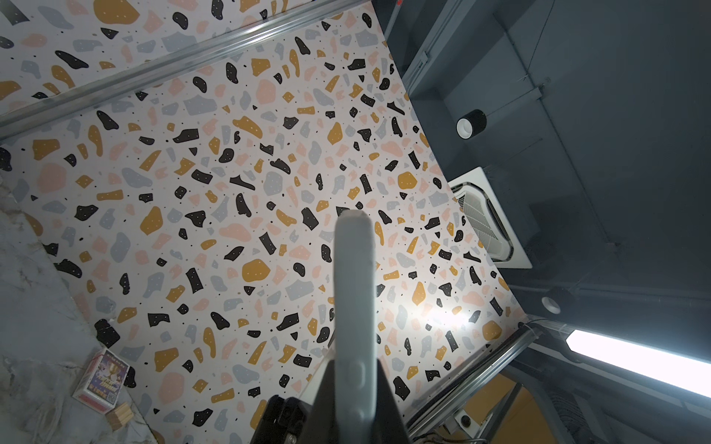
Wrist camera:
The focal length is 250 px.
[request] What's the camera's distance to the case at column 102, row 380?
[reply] 42.7 centimeters.
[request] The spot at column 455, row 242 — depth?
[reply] 79.5 centimeters.
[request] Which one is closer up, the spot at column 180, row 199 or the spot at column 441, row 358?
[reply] The spot at column 180, row 199.
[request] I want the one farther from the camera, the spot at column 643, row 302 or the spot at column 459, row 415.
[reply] The spot at column 643, row 302.
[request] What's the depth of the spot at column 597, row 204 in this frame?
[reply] 222.4 centimeters.
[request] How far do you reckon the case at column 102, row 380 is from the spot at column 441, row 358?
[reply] 75.9 centimeters.
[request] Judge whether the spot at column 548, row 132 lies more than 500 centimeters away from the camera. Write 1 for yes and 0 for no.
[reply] 0
